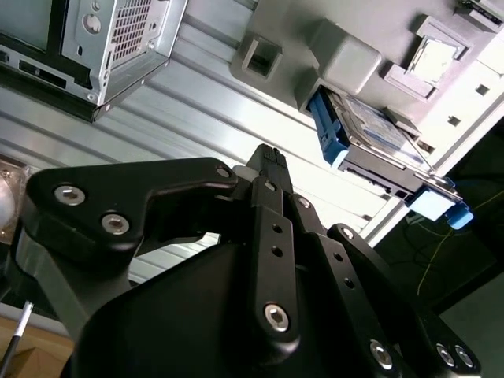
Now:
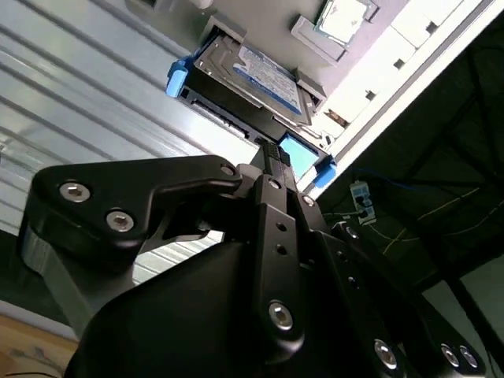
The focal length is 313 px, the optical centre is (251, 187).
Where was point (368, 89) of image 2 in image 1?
[452, 115]
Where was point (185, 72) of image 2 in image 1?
[347, 151]
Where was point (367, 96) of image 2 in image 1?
[450, 121]
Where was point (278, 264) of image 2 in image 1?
on the gripper
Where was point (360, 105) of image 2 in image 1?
[444, 131]
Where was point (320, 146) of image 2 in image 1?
[452, 192]
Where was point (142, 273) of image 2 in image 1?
hidden
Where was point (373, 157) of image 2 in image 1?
hidden
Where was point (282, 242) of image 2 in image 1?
on the gripper
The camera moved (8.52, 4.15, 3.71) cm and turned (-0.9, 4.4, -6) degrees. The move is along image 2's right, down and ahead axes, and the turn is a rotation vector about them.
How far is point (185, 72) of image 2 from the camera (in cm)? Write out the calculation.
Match in image 1: (347, 151)
Lens distortion: small
Without the rotation = (347, 151) rotated by (0.9, -4.4, 6) degrees = (325, 156)
Parallax in x = 325 − 185 = 140 px
Pixels from centre = 325 − 251 = 74 px
Depth = (focal length × move right − pixels from centre × move ahead) / parallax = (313 × 8.52 − 74 × 3.71) / 140 = (2666.76 − 274.54) / 140 = 2392.22 / 140 = 17.1 cm
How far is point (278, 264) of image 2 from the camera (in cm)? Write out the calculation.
Match in image 1: it moves with the camera, so can't triangulate
Depth ≈ 8.0 cm
